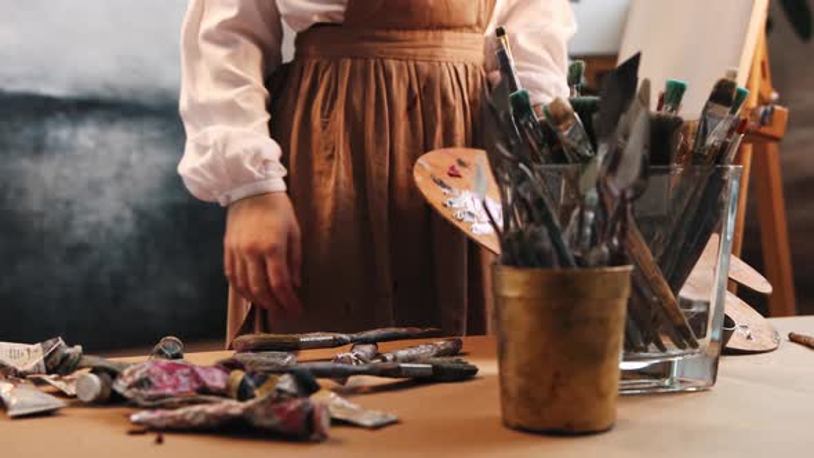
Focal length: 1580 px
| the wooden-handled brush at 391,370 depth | 4.6 ft |
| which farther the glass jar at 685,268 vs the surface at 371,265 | the surface at 371,265 |
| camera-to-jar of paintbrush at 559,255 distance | 4.0 ft |
